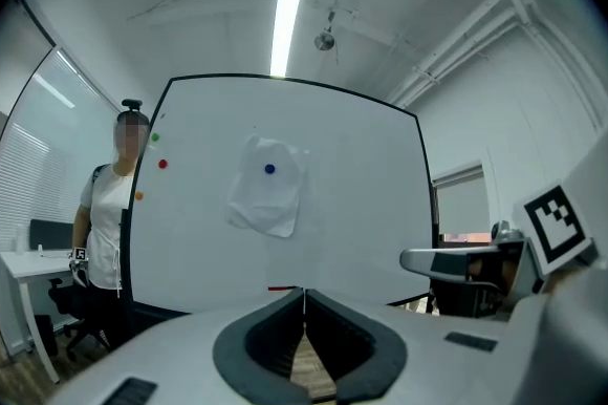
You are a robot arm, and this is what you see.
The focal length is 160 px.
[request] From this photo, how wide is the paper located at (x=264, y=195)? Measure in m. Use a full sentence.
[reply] To fit around the paper located at (x=264, y=195), the fingers should spread 0.201 meters.
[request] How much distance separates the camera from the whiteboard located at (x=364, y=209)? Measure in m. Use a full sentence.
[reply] Judging by eye, the whiteboard located at (x=364, y=209) is 0.524 meters from the camera.
